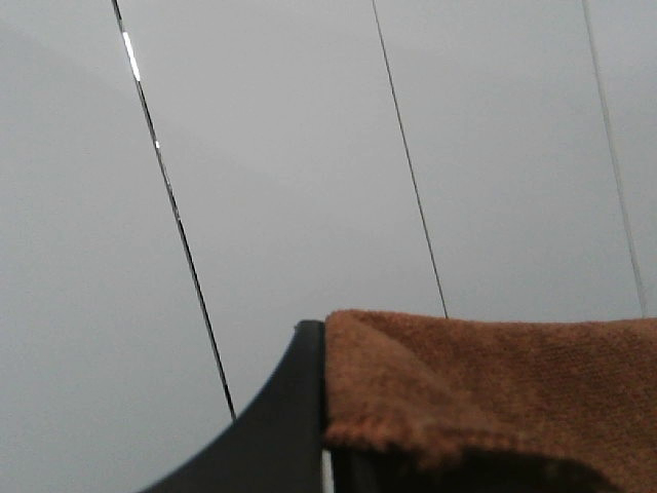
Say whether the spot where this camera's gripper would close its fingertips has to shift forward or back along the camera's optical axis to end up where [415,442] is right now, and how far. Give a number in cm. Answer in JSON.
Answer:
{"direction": "back", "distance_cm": 5.1}

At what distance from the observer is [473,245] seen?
0.93 metres

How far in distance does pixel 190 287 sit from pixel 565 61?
31.29 inches

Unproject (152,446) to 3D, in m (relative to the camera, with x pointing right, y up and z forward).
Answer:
(-0.271, -0.346, 0.797)

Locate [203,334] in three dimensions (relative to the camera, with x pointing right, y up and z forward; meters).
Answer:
(-0.196, -0.176, 0.810)

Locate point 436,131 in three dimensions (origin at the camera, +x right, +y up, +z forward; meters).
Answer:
(0.197, 0.165, 0.908)

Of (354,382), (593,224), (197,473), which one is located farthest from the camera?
(593,224)

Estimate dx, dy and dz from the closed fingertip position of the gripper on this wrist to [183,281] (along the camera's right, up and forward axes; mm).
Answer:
(-226, -59, 679)

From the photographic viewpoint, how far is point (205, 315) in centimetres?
81.9

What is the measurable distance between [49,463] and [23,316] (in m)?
0.23

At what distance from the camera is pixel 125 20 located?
77.6 cm

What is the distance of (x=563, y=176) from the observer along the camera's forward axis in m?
0.97

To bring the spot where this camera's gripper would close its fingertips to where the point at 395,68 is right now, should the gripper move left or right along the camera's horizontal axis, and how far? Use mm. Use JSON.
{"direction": "right", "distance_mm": 121}

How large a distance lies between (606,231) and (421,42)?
20.23 inches

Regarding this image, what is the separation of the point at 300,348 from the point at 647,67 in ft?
3.78

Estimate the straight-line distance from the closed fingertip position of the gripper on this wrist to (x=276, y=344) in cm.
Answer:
74.4

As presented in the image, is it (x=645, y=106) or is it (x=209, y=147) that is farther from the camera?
(x=645, y=106)

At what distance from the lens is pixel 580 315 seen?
0.99 m

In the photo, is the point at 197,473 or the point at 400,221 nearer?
the point at 197,473

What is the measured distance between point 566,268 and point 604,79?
36.9 centimetres

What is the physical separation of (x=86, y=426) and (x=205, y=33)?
63.2 cm

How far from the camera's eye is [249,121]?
826mm

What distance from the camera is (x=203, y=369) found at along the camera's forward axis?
0.81 metres

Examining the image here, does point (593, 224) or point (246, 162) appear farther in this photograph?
point (593, 224)

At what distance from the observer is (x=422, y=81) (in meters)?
0.90

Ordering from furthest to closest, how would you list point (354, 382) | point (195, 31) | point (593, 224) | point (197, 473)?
point (593, 224), point (195, 31), point (354, 382), point (197, 473)

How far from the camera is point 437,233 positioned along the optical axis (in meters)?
0.91
